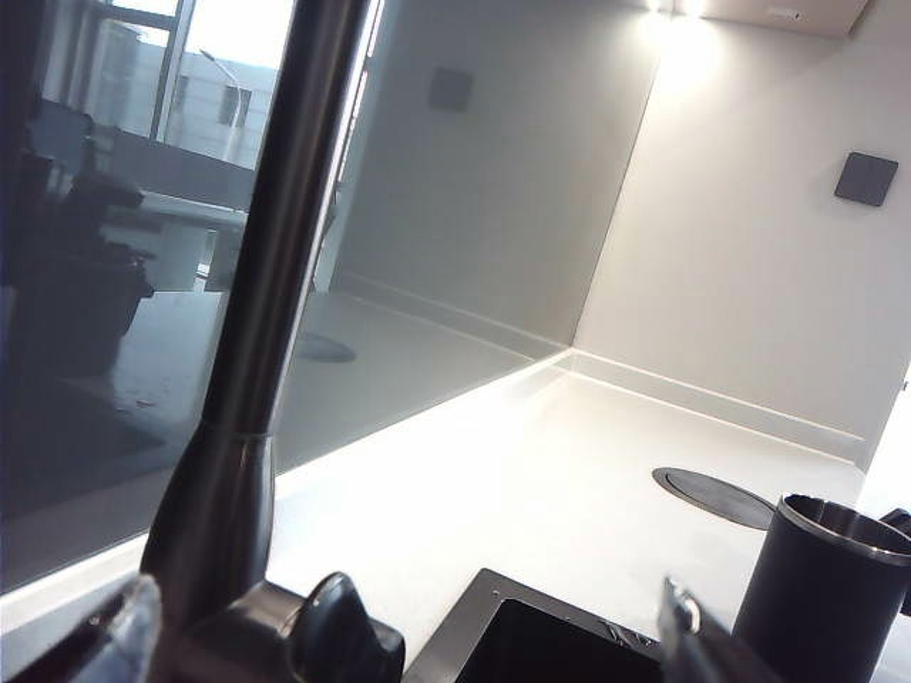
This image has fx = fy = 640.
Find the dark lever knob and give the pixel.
<343, 632>
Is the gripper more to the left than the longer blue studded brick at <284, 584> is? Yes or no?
I can't find the longer blue studded brick in this picture.
